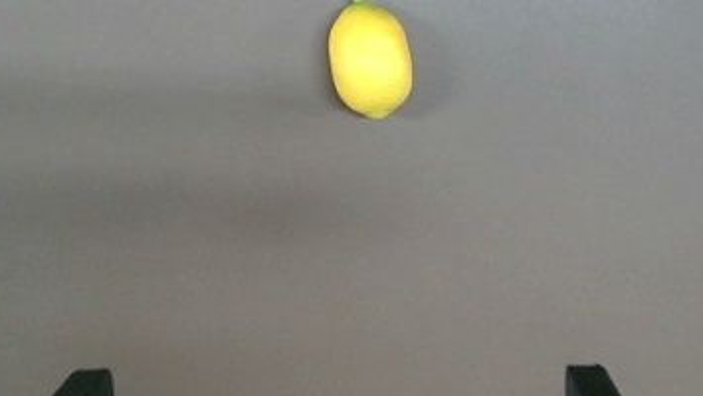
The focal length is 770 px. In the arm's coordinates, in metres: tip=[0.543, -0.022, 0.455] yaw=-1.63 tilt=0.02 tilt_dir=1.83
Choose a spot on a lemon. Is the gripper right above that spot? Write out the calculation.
Lemon: at (373, 70)
Where the gripper would land: (383, 111)
Error right in the picture ≈ -0.007 m
Error up in the picture ≈ 0.032 m
Picture right, in the arm's axes = (cos(yaw), sin(yaw)) = (cos(-1.63), sin(-1.63)) = (-0.059, -0.998)
Picture up, in the arm's axes = (-sin(yaw), cos(yaw)) = (0.998, -0.059)
Move = error right × picture right + error up × picture up = -0.007 × (-0.059, -0.998) + 0.032 × (0.998, -0.059) = (0.032, 0.005) m
Goal = tip + move = (0.543, -0.022) + (0.032, 0.005) = (0.575, -0.017) m
Length of the move = √(0.032² + 0.005²) = 0.032 m
Lined up (within 0.02 m)? 0.032 ≥ 0.02, so no
